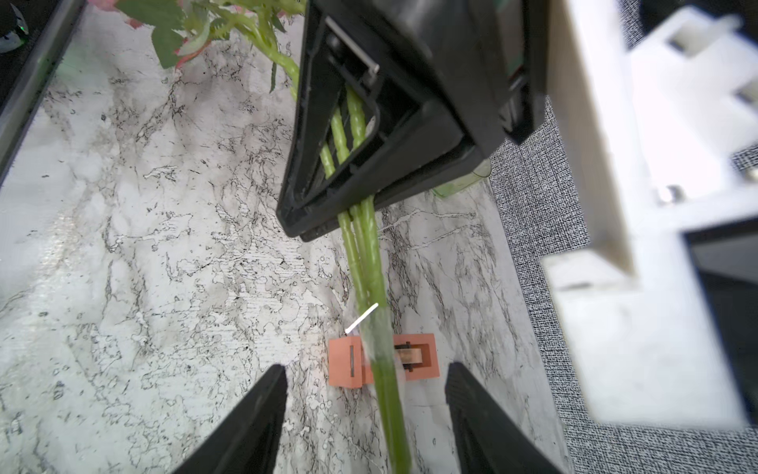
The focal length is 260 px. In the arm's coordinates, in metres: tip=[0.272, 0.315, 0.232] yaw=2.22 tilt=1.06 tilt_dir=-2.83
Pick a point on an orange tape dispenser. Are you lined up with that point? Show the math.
Orange tape dispenser: at (344, 360)
Where the gripper would land if lowered straight down: (371, 381)
Offset right in the image: about 0.073 m (measured parallel to the ground, though from here the point appears left of the landing spot)
Offset up in the image: about 0.020 m
Image right, in the arm's axes = (cos(yaw), sin(yaw)) = (cos(2.22), sin(2.22)) = (-0.605, 0.797)
Image up, in the arm's axes = (-sin(yaw), cos(yaw)) = (-0.797, -0.605)
Move = offset right * image right + offset up * image up = 0.073 * (-0.605, 0.797) + 0.020 * (-0.797, -0.605) = (-0.060, 0.046) m
Target = tip + move = (0.272, 0.315) + (-0.060, 0.046) = (0.212, 0.361) m
Length of the move = sqrt((-0.060)^2 + 0.046^2) = 0.076 m
Lined up (within 0.02 m)? 0.076 >= 0.02, so no
